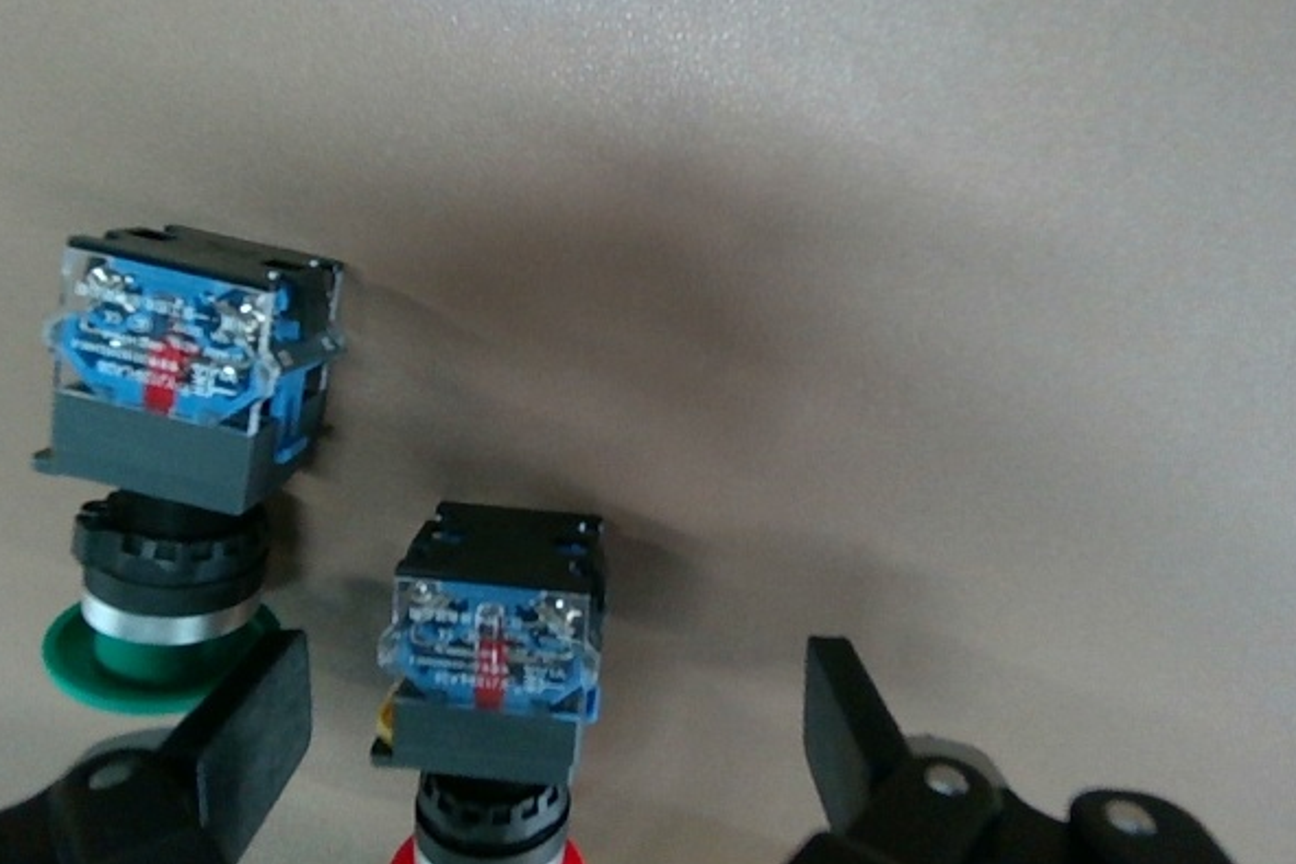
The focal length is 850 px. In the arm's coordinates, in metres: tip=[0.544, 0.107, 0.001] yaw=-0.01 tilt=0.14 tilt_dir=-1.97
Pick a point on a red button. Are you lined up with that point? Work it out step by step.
Red button: at (489, 641)
Spot straight below the gripper: (564, 657)
Offset right in the picture ≈ -0.009 m
Offset up in the picture ≈ 0.017 m
Picture right, in the arm's axes = (cos(yaw), sin(yaw)) = (cos(-0.01), sin(-0.01)) = (1.000, -0.010)
Picture up, in the arm's axes = (-sin(yaw), cos(yaw)) = (0.010, 1.000)
Move = offset right × picture right + offset up × picture up = -0.009 × (1.000, -0.010) + 0.017 × (0.010, 1.000) = (-0.009, 0.017) m
Goal = tip + move = (0.544, 0.107) + (-0.009, 0.017) = (0.535, 0.124) m
Distance to move = √((-0.009)² + 0.017²) = 0.019 m
Lined up (within 0.02 m)? 0.019 < 0.02, so yes
